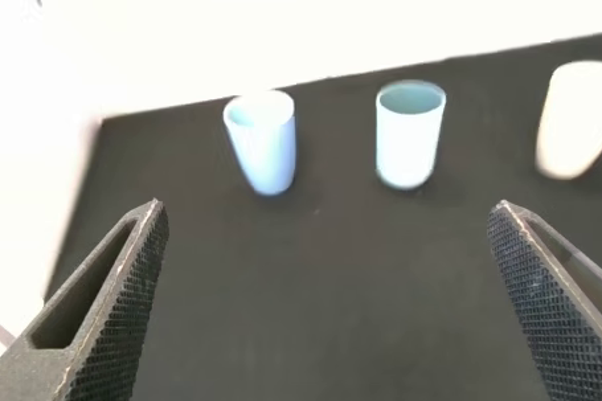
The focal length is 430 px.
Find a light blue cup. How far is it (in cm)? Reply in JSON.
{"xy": [261, 140], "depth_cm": 45.0}
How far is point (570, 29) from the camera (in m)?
0.70
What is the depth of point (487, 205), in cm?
46.7
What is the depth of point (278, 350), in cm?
37.9
